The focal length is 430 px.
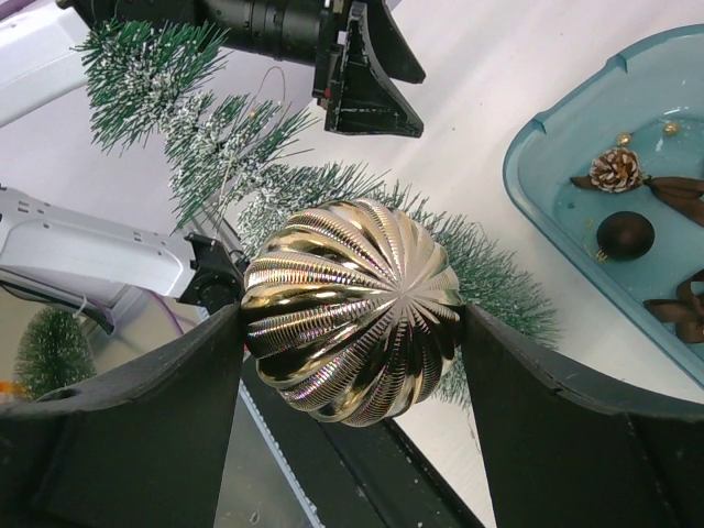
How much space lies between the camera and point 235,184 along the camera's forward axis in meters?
0.198

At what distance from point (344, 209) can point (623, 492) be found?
0.103 metres

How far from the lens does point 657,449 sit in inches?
2.05

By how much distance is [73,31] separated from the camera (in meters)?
0.306

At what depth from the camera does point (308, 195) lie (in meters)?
0.211

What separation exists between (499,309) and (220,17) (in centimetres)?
32.0

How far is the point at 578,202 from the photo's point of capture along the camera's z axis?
47.0 centimetres

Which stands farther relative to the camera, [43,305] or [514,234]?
[43,305]

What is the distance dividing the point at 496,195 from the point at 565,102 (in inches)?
4.95

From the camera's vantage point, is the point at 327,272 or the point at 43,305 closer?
the point at 327,272

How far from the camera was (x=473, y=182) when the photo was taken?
0.549m

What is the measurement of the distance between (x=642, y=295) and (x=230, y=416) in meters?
0.411

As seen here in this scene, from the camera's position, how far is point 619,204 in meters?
0.446

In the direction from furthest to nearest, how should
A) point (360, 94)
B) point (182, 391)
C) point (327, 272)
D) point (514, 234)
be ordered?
point (514, 234) → point (360, 94) → point (327, 272) → point (182, 391)

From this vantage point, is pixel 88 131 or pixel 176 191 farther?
pixel 88 131

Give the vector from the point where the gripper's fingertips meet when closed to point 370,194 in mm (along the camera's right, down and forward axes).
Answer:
(9, -57, 90)

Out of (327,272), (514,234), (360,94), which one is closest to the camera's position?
(327,272)

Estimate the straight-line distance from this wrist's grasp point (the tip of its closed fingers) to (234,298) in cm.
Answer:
42.9

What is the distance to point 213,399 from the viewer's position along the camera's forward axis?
113 mm

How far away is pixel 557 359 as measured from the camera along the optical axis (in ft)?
0.313

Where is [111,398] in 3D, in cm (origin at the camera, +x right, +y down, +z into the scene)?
(-4.2, 2.3, 7.4)

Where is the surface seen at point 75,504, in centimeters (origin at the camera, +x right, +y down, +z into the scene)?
(-4.1, 3.5, 6.2)

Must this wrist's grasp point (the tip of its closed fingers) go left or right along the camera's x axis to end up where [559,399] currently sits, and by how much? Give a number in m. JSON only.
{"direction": "right", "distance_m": 0.037}

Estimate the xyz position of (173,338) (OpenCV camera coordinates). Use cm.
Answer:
(-30.9, 12.0, 72.1)

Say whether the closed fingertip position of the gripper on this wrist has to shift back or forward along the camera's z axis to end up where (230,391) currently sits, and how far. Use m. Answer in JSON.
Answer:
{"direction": "back", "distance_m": 0.022}

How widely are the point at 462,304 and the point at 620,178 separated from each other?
0.379m

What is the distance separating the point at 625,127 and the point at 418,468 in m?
0.429
